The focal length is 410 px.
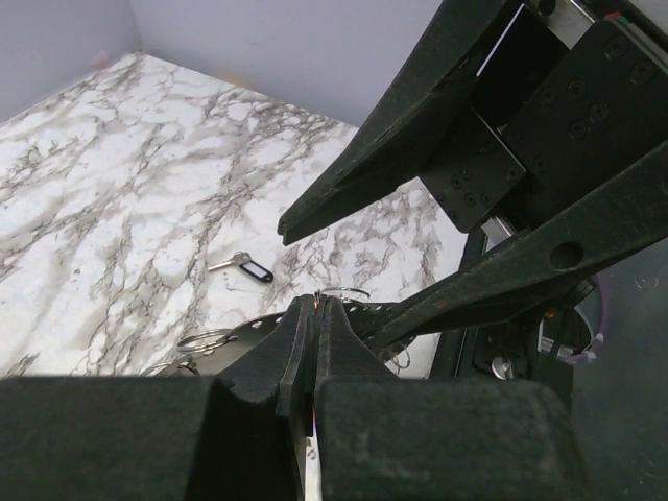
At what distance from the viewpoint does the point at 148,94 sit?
712 millimetres

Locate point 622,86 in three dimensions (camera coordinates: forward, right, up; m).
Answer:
(0.112, 0.079, 0.047)

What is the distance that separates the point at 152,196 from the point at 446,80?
51.6cm

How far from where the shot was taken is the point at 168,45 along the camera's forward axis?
796mm

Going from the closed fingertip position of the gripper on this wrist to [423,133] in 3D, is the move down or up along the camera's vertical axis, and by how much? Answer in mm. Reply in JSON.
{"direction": "up", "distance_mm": 66}

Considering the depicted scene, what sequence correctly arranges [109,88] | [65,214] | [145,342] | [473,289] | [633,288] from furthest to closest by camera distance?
[109,88], [633,288], [65,214], [145,342], [473,289]

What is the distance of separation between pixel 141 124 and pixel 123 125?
2.6 centimetres

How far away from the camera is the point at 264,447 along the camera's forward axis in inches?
2.10

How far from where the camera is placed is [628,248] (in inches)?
4.21

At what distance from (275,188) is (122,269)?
0.768 feet

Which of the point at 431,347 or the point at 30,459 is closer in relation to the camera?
the point at 30,459

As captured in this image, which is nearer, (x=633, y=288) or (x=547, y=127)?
(x=547, y=127)

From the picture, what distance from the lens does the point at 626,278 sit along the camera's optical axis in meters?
0.583

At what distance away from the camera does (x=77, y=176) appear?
566 millimetres

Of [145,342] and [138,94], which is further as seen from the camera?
[138,94]

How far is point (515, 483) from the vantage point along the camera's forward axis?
0.028 m

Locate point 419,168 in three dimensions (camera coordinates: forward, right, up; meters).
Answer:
(0.186, 0.037, 0.040)

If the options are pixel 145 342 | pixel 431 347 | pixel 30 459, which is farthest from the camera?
pixel 431 347

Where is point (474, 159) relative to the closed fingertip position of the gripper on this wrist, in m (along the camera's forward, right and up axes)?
(0.018, 0.063, 0.058)

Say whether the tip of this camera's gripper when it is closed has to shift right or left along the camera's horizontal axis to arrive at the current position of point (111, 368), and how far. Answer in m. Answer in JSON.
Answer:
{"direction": "left", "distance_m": 0.221}

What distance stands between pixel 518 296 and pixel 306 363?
0.310 ft

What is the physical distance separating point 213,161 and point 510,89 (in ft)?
1.789

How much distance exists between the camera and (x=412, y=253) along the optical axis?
56.0 cm

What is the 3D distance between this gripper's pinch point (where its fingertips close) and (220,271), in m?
0.375

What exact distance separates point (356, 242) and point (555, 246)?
0.442 meters

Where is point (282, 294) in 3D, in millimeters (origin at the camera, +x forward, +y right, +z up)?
(490, -66, -47)

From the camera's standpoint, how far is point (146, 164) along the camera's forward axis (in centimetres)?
60.0
